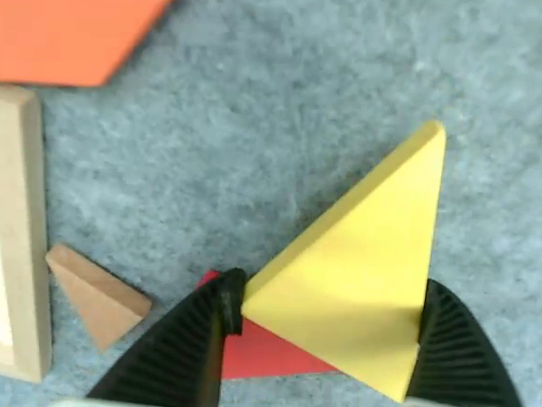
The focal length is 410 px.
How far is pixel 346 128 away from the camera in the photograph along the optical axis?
102 mm

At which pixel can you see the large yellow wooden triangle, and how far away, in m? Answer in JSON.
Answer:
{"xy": [370, 244], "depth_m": 0.099}

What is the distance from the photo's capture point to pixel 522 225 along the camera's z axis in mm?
112

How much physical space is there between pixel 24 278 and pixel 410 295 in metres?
0.12

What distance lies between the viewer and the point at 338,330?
111 mm

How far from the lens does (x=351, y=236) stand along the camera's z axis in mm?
99

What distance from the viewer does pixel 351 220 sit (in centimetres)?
9.7

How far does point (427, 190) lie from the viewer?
92 mm

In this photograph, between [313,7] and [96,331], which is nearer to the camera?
[313,7]

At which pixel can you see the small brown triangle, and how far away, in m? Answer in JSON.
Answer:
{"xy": [98, 302], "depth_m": 0.134}

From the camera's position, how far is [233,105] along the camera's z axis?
101 mm

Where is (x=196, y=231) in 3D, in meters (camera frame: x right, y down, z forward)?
(-0.022, 0.009, 0.126)

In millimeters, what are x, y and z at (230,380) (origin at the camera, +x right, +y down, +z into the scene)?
(-16, 72, 168)

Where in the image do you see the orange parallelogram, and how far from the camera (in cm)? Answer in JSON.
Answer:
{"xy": [71, 29], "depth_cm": 8.6}

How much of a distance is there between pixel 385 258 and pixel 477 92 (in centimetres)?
4.4

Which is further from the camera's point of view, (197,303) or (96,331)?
(96,331)

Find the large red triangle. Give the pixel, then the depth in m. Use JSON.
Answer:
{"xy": [262, 355], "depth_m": 0.143}

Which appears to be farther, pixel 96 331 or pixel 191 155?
pixel 96 331

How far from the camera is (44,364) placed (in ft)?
0.53

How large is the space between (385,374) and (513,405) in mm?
48

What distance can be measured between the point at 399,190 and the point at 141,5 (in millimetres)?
66
